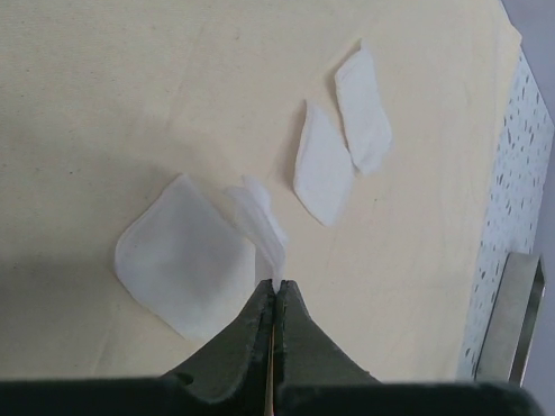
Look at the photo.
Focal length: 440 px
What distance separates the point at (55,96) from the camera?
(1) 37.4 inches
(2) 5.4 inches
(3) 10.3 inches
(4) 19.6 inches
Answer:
(2)
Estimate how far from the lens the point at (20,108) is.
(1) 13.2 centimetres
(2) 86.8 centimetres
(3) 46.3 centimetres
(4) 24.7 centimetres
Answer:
(1)
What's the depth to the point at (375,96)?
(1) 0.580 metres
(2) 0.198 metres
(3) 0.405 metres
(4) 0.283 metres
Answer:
(4)
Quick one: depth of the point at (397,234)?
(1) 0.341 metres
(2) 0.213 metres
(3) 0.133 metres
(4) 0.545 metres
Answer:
(1)
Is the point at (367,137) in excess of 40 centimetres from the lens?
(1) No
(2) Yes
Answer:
(1)
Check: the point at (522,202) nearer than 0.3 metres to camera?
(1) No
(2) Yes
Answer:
(1)
